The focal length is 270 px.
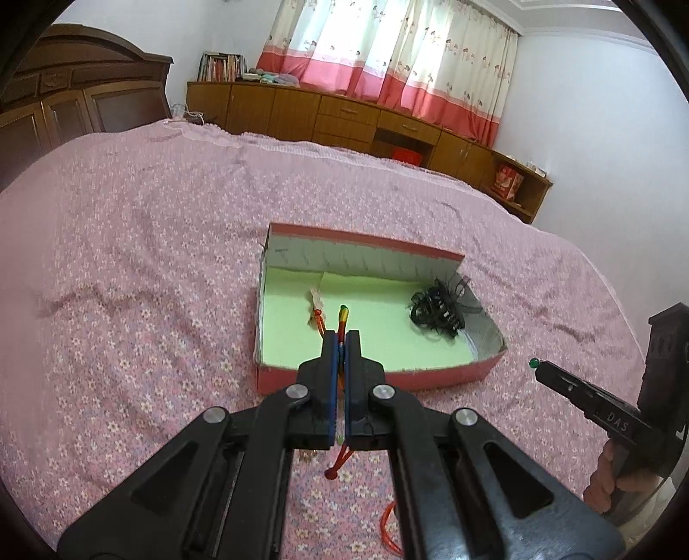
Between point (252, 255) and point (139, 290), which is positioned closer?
point (139, 290)

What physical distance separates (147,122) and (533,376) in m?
1.699

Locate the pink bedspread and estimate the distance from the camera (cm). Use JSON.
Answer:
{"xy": [129, 259], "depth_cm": 27.0}

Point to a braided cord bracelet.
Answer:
(342, 317)

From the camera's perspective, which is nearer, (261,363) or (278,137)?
(261,363)

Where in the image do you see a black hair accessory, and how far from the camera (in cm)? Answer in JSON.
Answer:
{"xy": [437, 308], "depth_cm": 31.3}

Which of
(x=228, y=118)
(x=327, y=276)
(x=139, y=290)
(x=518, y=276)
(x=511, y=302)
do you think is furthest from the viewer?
(x=228, y=118)

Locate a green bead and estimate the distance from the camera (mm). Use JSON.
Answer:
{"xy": [533, 363], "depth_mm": 171}

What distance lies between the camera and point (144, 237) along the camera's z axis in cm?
31.6

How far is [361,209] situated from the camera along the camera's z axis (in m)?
0.521

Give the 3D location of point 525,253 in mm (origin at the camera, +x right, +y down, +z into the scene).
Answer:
(455, -55, 530)

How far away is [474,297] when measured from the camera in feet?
1.081

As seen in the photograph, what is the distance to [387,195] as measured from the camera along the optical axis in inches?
22.99

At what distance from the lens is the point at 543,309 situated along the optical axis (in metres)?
0.415

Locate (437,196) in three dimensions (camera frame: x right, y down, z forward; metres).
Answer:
(0.305, -0.245, 0.759)

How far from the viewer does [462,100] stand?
204.9 centimetres

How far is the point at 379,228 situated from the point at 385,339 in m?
0.253

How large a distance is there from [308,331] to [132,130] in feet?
2.921

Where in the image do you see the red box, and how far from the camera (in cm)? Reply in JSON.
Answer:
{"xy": [431, 373], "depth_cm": 21.7}

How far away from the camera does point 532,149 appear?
170.6 centimetres

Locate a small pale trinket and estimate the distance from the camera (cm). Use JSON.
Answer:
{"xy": [317, 302], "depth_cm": 30.5}

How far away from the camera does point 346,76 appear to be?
1866 mm

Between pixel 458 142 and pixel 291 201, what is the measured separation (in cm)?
213.9
